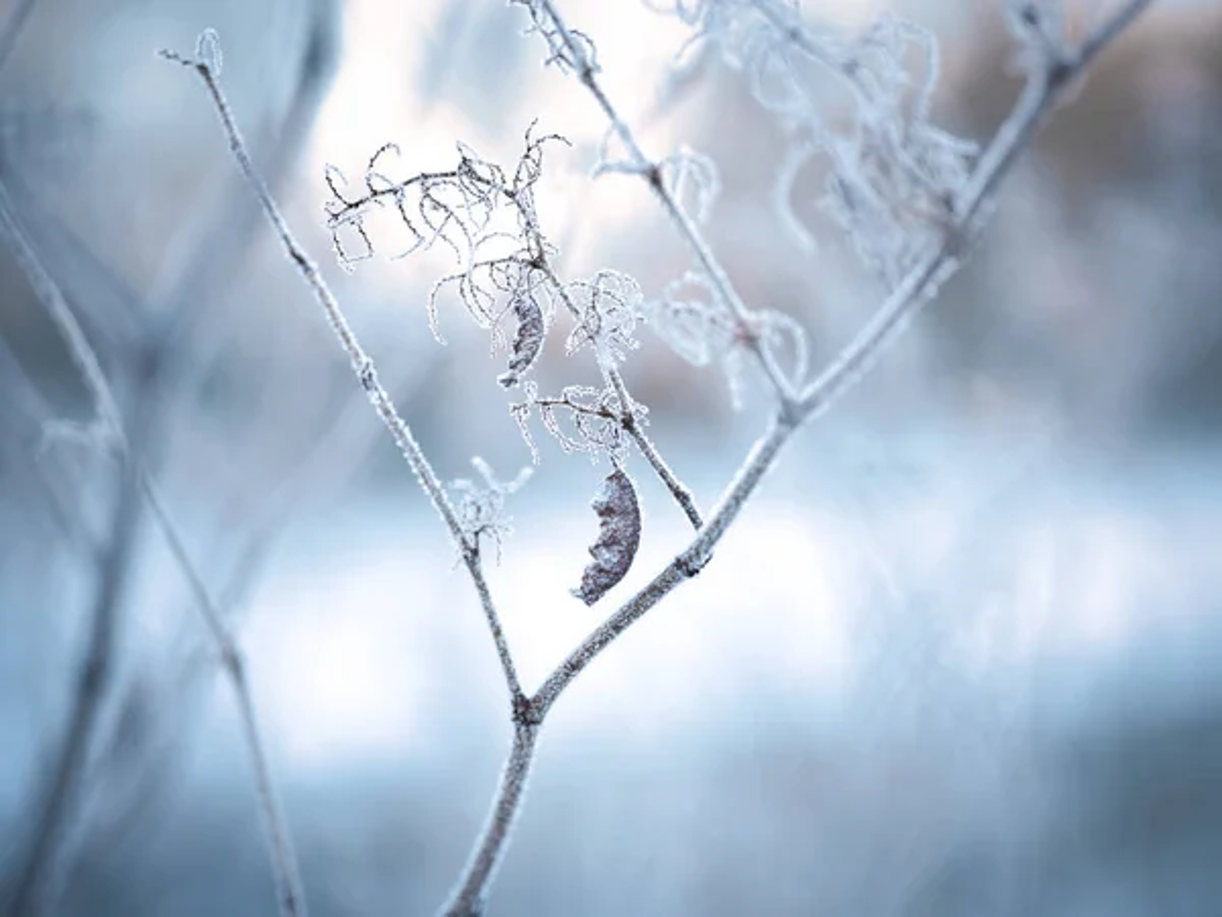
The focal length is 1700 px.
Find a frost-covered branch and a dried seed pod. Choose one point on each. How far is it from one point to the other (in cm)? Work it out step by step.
Frost-covered branch: at (353, 349), depth ≈ 22.9 cm
Dried seed pod: at (612, 536), depth ≈ 23.6 cm
Difference in the image plane ≈ 4.3 cm
Depth difference = 23.6 − 22.9 = 0.7 cm
Straight-line distance = √(difference in the image plane² + depth difference²) = √(4.3² + 0.7²) = 4.4 cm
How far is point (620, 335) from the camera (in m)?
0.239
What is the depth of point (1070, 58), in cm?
20.5
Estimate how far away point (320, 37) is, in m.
0.294
